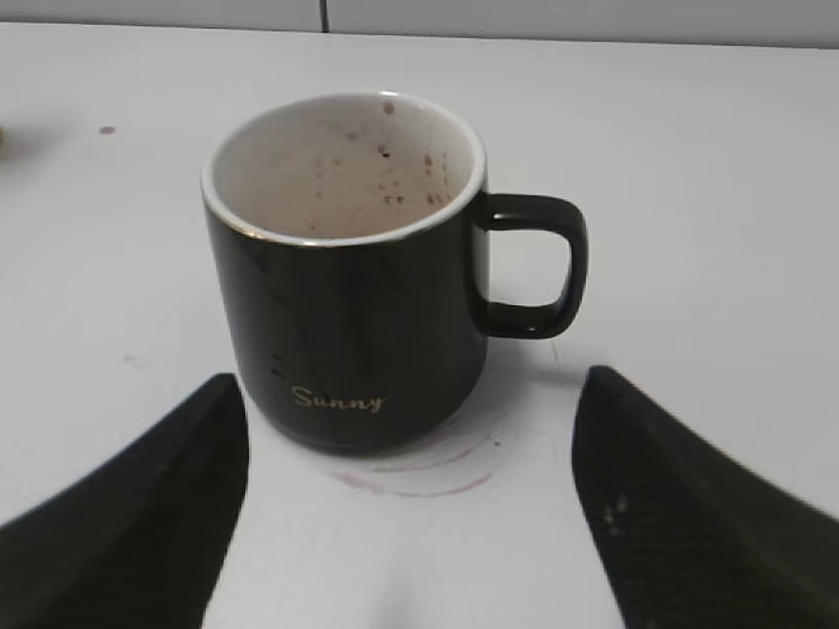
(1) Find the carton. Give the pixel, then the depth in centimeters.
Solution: Not in frame
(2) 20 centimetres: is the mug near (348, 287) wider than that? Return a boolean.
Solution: False
